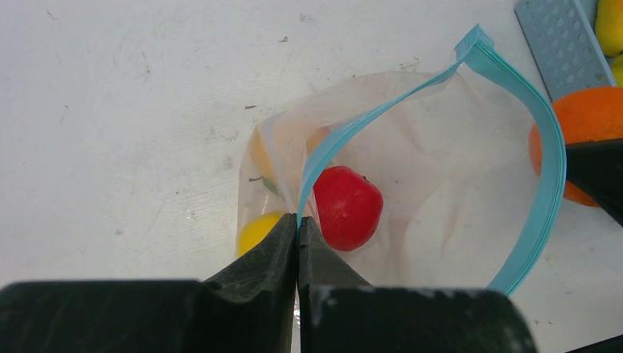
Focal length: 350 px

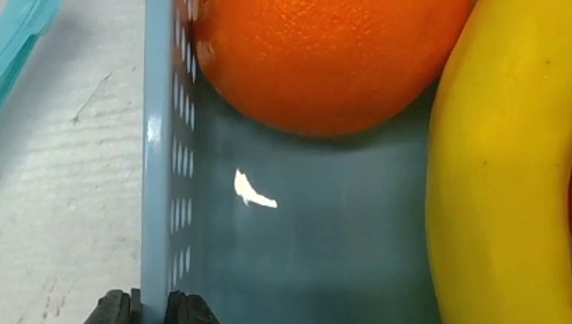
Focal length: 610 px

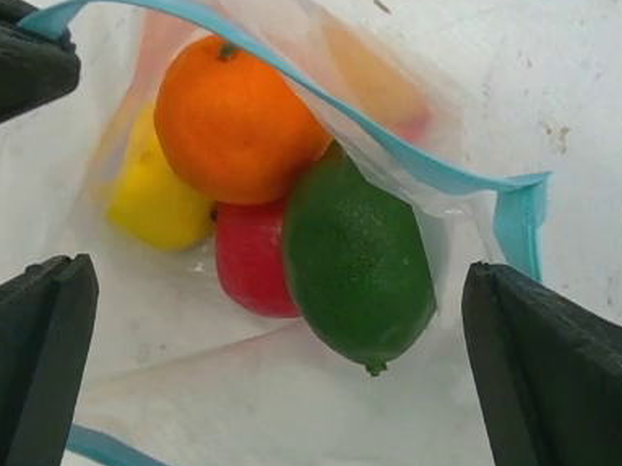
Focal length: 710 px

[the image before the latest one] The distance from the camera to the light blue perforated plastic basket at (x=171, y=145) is 133 mm.
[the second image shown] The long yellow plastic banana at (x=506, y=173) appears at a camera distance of 146 mm.
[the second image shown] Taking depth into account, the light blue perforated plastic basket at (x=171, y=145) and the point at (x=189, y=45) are 43 mm apart.
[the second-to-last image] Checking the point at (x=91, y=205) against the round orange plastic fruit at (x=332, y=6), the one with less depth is the round orange plastic fruit at (x=332, y=6).
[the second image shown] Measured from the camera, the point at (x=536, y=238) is 148 mm away.
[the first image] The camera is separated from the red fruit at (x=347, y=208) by 301 mm.
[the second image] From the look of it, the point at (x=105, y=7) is 211 mm from the camera.
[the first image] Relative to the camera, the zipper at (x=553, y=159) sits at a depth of 186 mm.
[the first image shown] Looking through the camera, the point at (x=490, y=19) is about 433 mm away.
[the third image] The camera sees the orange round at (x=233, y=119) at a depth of 265 mm.
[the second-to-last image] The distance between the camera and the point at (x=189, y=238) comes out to 183 mm.
